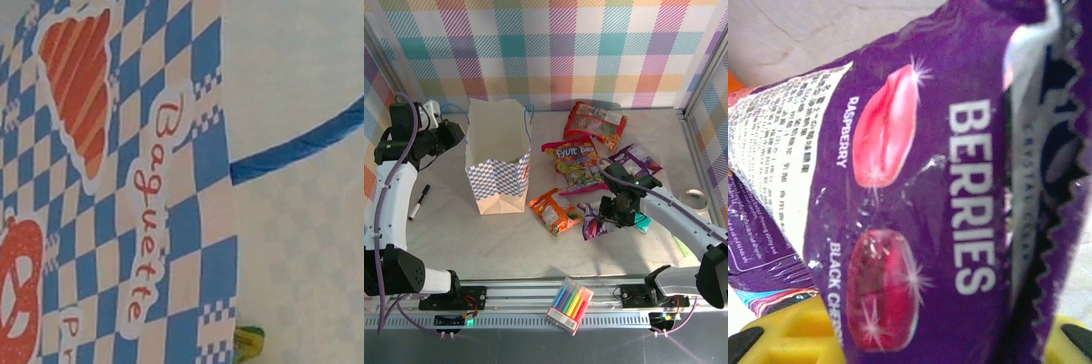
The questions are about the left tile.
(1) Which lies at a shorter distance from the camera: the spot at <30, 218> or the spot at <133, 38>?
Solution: spot at <133, 38>
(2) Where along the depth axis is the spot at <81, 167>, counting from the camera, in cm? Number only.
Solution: 18.1
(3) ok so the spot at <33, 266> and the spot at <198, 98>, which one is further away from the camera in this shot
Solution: spot at <33, 266>
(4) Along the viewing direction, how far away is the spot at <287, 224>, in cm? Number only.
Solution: 36.0
